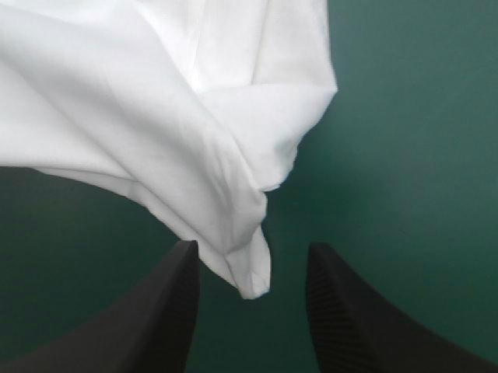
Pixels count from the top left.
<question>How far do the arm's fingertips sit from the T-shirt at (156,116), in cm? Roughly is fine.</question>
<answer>8 centimetres</answer>
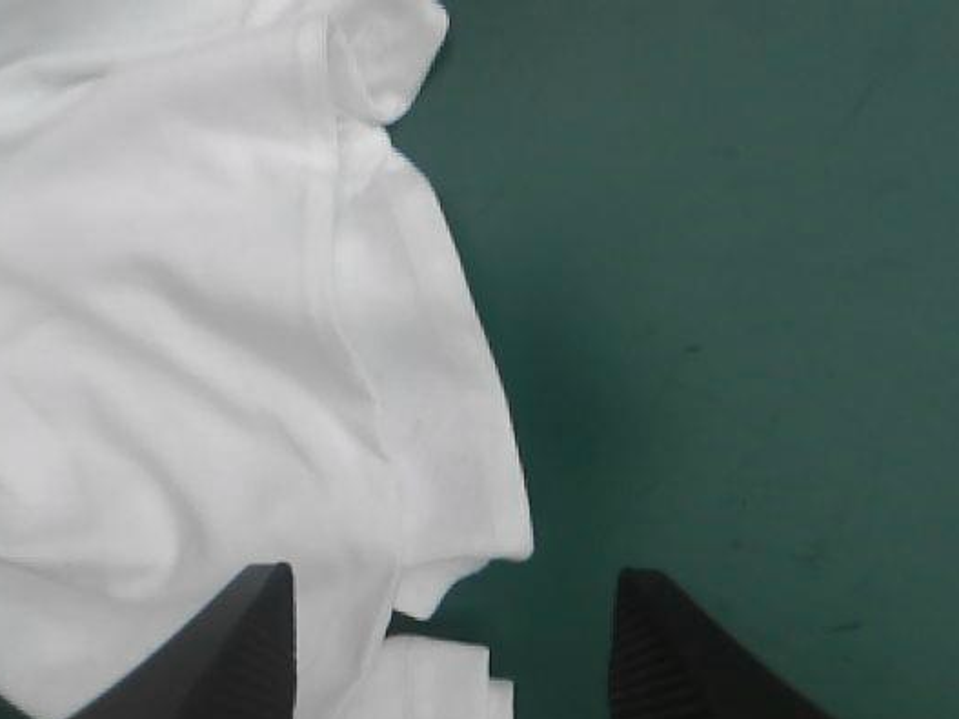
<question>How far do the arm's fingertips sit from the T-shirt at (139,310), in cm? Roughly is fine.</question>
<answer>17 centimetres</answer>
